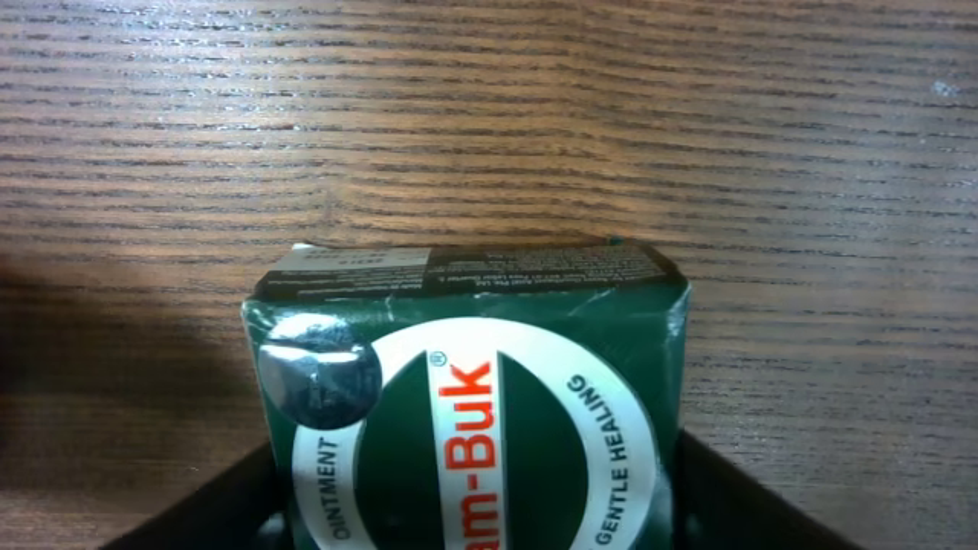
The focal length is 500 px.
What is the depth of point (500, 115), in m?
0.083
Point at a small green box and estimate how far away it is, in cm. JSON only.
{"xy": [469, 367], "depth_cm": 7.0}
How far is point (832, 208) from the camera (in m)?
0.089
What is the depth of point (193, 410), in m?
0.102
